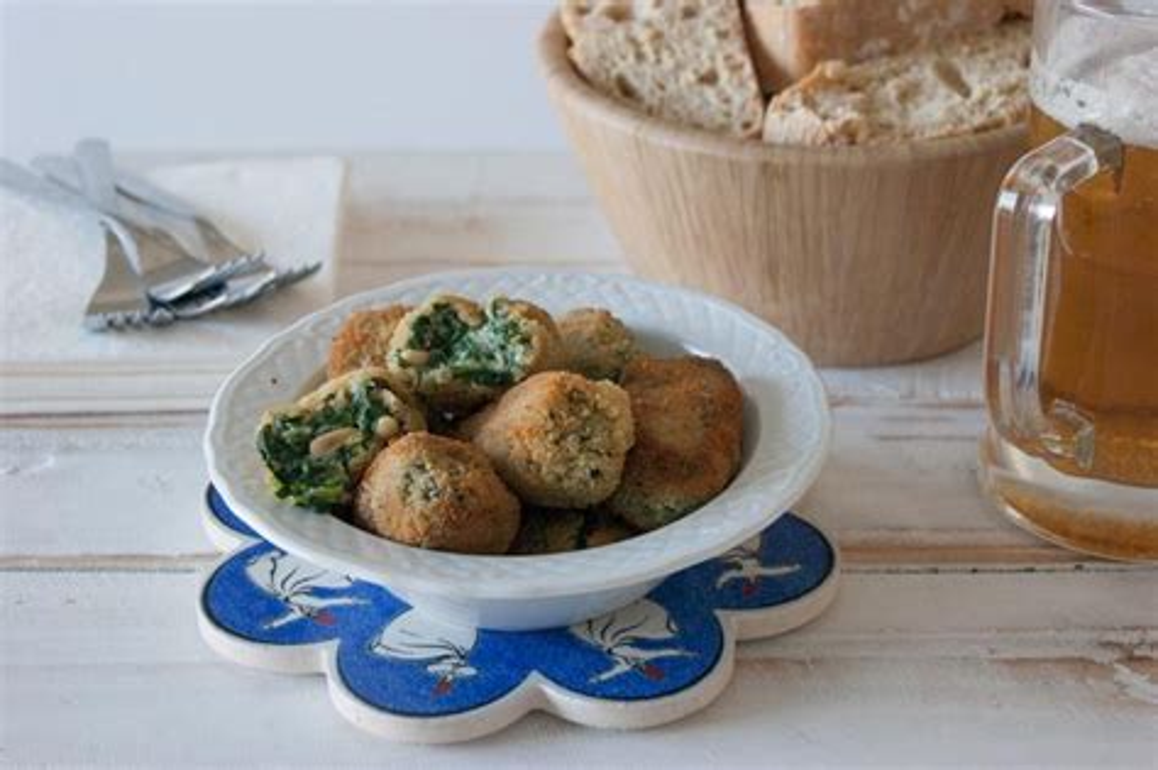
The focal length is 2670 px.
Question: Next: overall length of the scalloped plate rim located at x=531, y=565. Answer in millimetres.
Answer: I'd guess 201 mm.

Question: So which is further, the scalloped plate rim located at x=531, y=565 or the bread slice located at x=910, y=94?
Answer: The bread slice.

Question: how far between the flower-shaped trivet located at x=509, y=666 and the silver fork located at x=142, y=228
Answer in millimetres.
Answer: Around 359 mm.

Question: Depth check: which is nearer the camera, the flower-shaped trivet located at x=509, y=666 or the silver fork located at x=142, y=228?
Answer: I'd say the flower-shaped trivet.

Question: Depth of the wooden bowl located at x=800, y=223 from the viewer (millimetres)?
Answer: Close to 1057 mm.

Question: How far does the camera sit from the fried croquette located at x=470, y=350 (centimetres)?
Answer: Maybe 94.4 cm.

